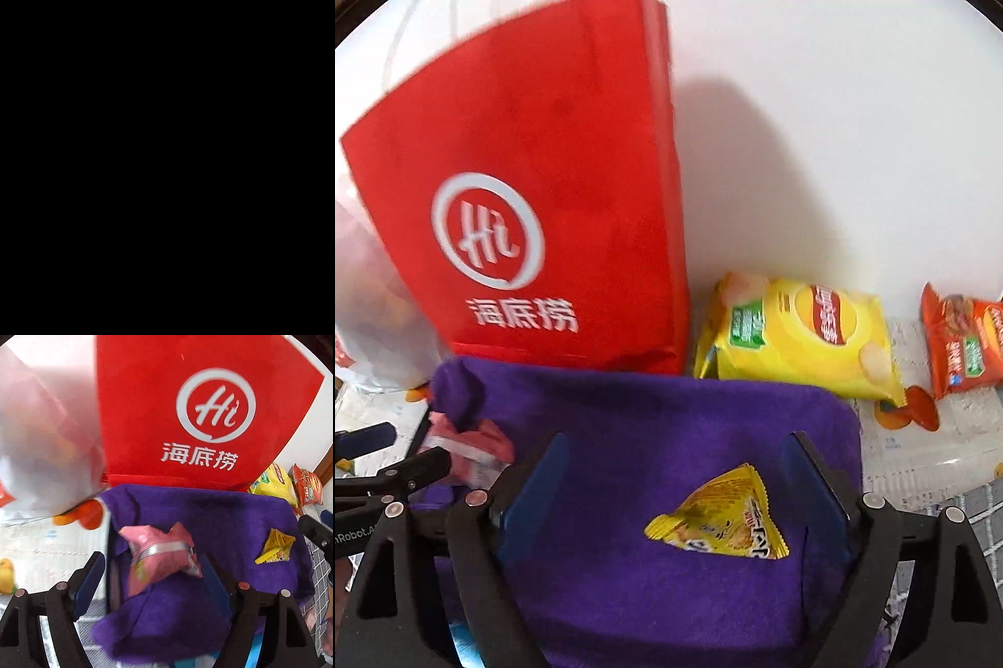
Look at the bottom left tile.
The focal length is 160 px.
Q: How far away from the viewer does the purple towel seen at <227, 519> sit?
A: 23.9 cm.
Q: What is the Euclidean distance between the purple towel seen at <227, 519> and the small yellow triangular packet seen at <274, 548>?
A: 9.1 cm.
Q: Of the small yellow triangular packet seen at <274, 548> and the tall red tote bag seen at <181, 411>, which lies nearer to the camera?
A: The tall red tote bag.
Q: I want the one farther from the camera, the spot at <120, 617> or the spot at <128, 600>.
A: The spot at <128, 600>.
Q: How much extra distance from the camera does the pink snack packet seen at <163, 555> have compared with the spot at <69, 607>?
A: 8.4 cm.
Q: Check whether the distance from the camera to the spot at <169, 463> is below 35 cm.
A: Yep.
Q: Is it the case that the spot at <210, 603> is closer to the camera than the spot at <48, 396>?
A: Nope.
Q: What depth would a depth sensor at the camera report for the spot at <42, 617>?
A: 10.3 cm.
